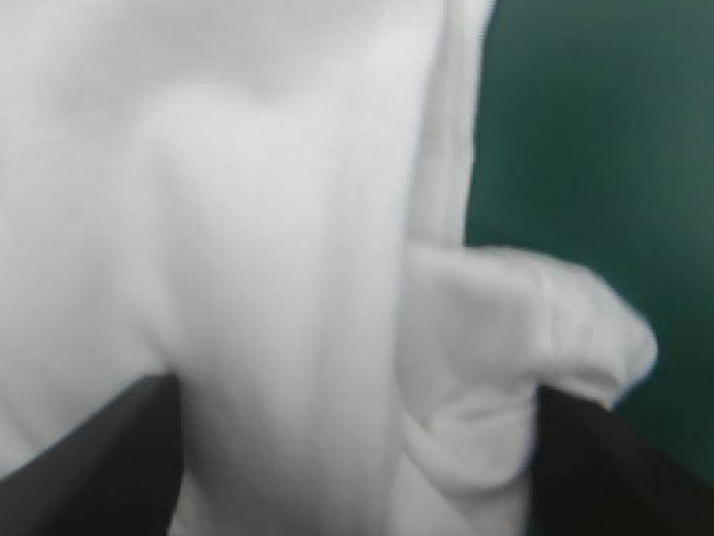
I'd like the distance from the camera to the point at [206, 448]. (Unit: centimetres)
12.4 cm.
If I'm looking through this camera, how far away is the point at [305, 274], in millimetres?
113 mm.
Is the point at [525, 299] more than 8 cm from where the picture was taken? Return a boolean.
True
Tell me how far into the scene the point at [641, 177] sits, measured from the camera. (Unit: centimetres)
11.2 cm.
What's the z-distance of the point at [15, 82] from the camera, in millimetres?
122 mm.
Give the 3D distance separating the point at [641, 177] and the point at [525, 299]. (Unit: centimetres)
2.8 cm.
